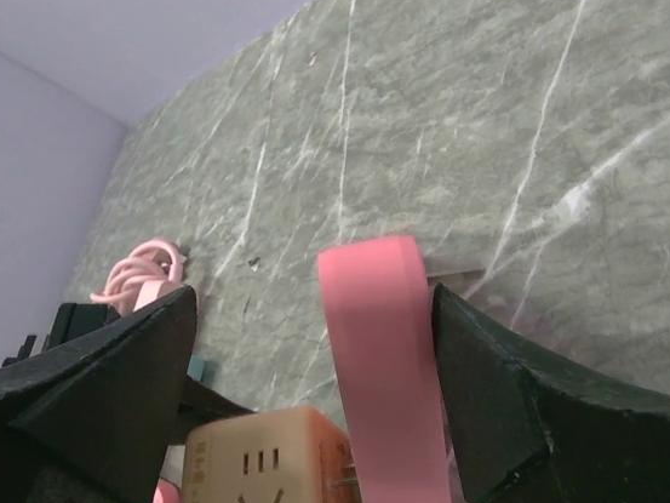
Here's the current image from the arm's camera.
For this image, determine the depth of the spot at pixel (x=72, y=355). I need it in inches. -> 3.6 inches
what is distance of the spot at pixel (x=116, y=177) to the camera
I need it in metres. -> 0.749 metres
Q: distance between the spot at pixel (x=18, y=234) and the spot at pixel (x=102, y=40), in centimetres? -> 33.3 centimetres
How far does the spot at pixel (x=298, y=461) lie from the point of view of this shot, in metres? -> 0.177 metres
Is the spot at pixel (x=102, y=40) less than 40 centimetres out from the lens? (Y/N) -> N
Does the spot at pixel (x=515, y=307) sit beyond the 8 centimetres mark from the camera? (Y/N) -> Y
